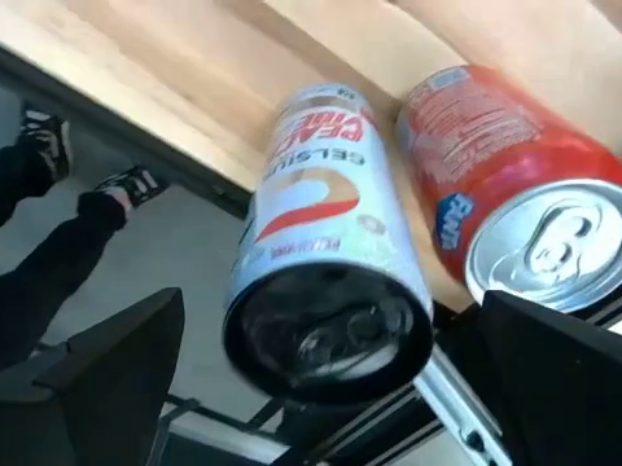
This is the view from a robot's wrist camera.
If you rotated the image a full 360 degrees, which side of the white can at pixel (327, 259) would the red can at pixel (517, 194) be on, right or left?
Right.
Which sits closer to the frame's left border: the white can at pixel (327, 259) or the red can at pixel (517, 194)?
The white can.
